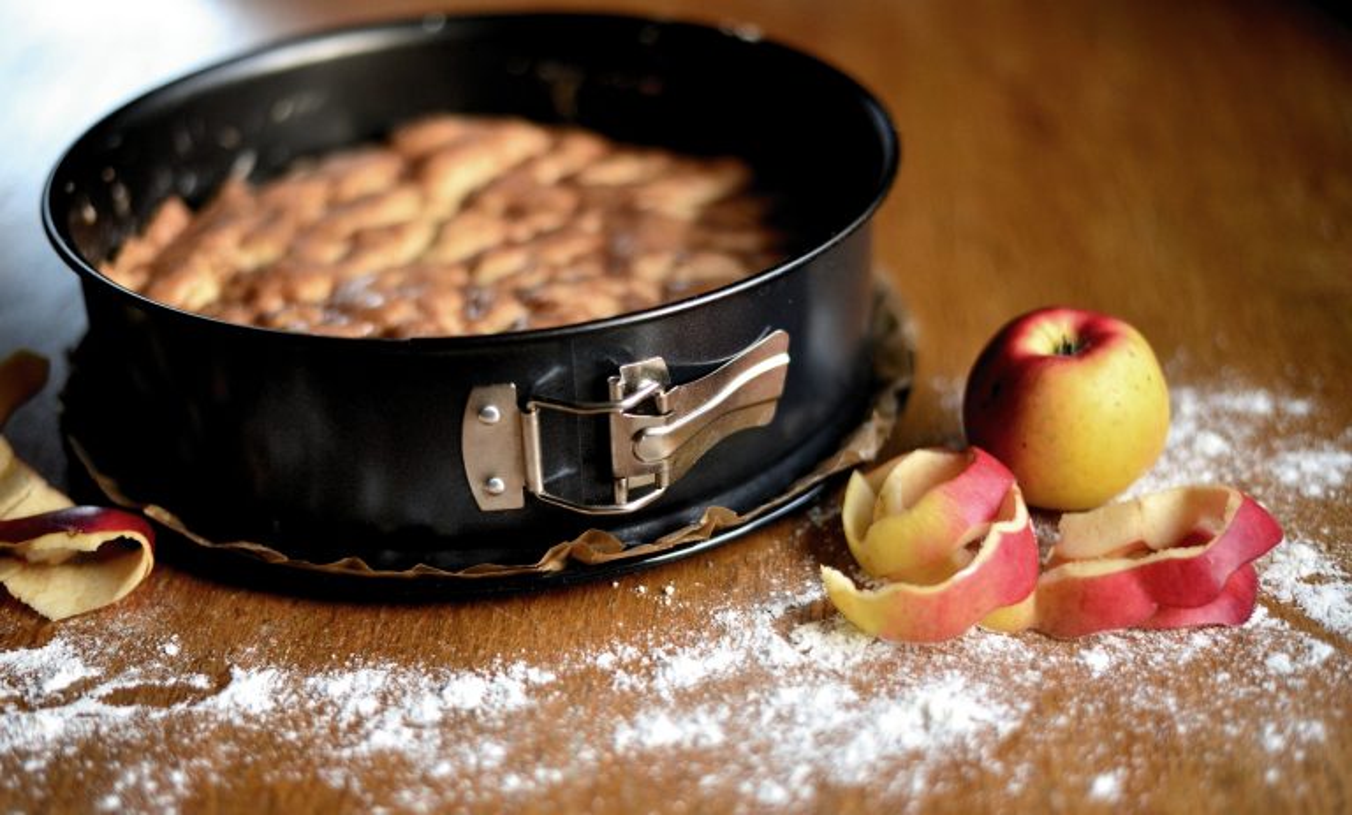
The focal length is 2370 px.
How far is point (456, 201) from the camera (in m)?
0.816
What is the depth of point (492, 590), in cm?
64.8
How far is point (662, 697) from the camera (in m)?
0.616
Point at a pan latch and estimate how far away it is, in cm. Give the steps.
Pixel: (631, 419)
Edge pixels: (465, 469), (782, 388)
Size in the image = √((782 − 465)² + (469 − 388)²) = 327 px
Actual size ≈ 8.7 cm
Distance = focal length × actual size ÷ size in the image = 2370 × 8.7 ÷ 327 = 63.1 cm
